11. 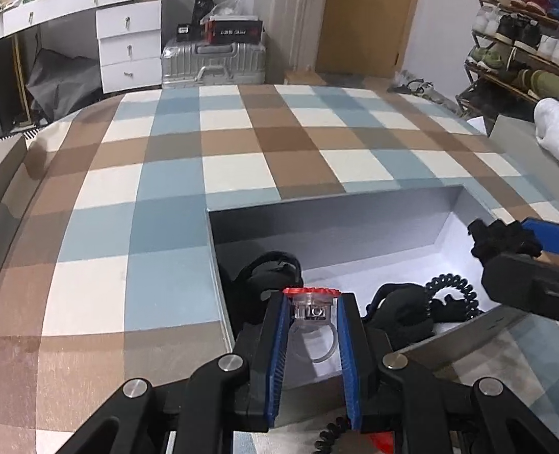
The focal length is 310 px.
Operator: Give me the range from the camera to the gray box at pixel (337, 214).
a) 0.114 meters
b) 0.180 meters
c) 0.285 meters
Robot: b
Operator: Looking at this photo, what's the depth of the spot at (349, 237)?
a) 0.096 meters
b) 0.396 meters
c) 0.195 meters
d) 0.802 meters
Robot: c
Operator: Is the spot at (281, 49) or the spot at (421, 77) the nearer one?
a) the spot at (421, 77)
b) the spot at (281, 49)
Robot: b
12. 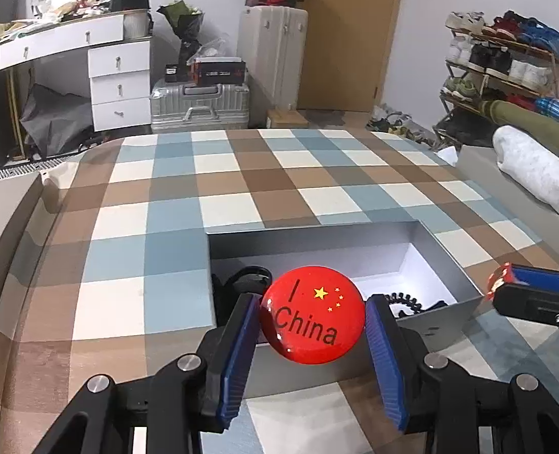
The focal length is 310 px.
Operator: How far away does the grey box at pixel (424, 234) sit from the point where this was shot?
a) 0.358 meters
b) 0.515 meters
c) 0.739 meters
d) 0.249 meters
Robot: d
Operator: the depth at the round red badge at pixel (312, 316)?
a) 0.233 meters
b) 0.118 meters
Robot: b
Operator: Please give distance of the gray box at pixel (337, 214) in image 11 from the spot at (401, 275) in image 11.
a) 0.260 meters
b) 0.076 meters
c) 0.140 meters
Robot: b
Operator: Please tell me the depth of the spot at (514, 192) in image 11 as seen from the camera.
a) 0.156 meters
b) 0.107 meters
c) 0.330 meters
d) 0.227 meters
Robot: c
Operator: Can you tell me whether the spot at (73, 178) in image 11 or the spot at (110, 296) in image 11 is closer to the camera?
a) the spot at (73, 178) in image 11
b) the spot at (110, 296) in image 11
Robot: b
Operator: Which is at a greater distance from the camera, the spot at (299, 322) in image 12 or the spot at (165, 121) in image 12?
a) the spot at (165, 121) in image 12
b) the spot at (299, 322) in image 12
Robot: a
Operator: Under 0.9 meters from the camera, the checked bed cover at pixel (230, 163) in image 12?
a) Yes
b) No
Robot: a
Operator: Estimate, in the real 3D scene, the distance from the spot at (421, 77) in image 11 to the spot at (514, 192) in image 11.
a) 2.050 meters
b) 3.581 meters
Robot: a
